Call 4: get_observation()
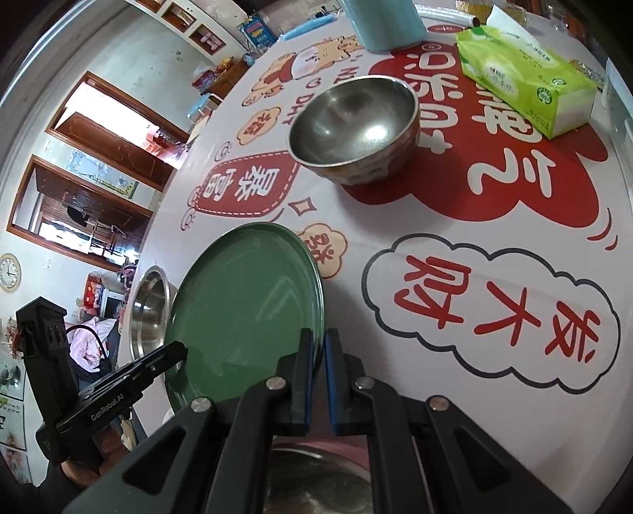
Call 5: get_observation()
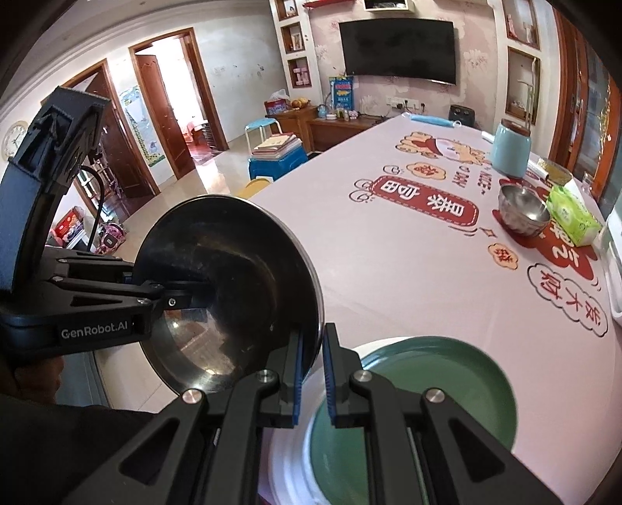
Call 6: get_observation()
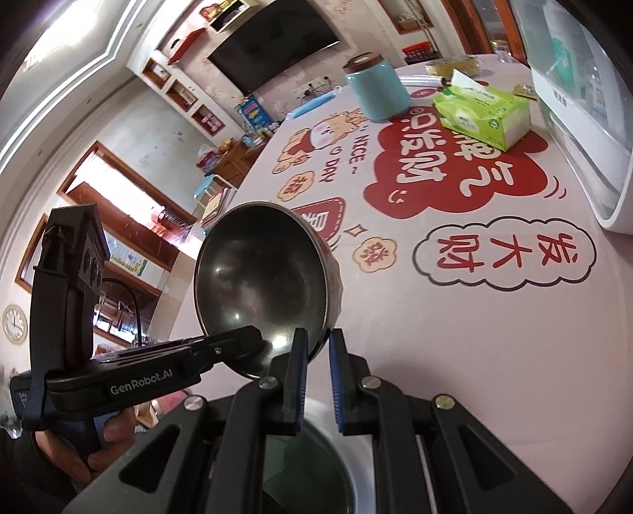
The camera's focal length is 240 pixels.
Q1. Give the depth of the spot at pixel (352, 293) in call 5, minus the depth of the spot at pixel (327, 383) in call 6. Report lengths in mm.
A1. 42

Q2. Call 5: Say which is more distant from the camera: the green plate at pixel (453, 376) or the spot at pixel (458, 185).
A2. spot at pixel (458, 185)

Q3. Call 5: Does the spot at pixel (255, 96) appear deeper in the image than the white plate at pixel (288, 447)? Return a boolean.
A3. true

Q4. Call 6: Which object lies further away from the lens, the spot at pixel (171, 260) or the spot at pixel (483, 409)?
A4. spot at pixel (171, 260)

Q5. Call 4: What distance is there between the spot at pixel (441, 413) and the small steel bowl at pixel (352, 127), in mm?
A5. 206

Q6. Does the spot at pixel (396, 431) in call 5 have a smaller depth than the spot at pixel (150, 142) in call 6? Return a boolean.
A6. true

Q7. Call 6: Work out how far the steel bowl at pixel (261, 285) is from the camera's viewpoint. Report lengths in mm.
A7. 177

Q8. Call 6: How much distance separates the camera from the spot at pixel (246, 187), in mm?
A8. 623

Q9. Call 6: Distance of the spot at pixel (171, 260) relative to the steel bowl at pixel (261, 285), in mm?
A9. 3578

